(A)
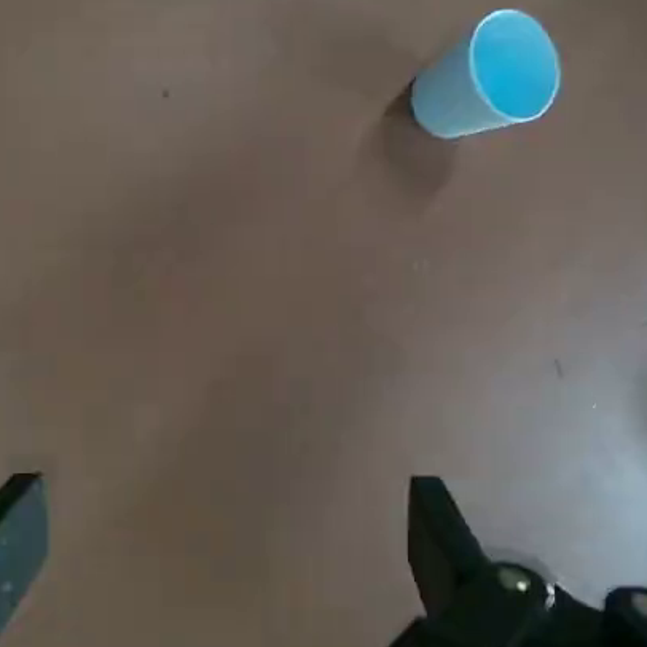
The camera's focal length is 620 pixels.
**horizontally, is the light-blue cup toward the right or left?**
right

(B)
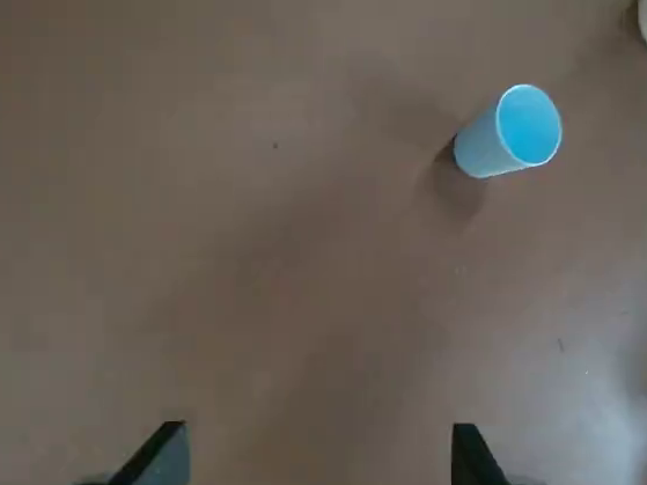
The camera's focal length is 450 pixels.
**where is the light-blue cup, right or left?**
right

